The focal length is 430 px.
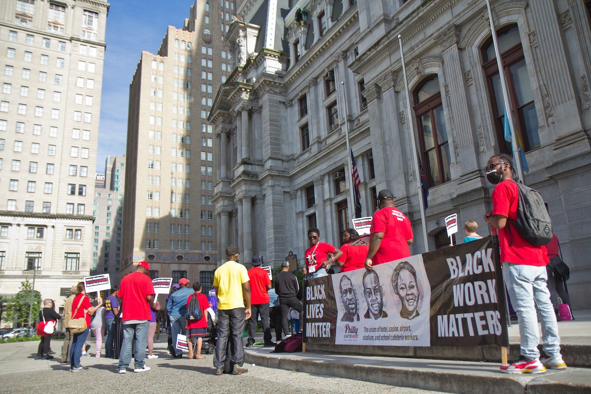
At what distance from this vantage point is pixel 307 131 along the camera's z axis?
34.8 metres

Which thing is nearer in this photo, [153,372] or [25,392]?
[25,392]

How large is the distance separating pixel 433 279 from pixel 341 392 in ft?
5.99

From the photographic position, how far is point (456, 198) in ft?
52.7

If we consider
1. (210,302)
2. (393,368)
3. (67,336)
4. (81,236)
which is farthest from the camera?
(81,236)

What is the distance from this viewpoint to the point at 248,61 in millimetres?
38156

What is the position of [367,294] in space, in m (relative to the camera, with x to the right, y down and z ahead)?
(1.12, 1.51, 6.68)

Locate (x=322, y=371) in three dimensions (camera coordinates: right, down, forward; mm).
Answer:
(402, 2607, 6461)

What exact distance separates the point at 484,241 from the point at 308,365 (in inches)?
133

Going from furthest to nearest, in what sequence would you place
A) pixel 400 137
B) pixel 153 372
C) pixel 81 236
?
pixel 81 236
pixel 400 137
pixel 153 372

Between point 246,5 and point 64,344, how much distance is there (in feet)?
141

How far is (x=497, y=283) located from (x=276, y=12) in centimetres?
3963

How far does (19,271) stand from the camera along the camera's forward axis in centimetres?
6228

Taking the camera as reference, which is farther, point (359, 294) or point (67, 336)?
point (67, 336)

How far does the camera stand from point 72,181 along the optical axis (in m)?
69.0

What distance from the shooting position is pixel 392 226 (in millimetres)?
6730

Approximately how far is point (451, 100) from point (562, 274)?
9.75m

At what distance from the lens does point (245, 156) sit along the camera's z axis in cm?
3700

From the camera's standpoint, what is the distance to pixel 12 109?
68.2 metres

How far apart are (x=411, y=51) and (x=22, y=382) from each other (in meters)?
18.2

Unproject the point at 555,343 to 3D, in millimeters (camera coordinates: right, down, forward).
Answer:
(2674, 1503, 4441)

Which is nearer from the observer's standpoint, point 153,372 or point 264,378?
point 264,378

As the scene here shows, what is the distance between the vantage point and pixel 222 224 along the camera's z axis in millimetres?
40062
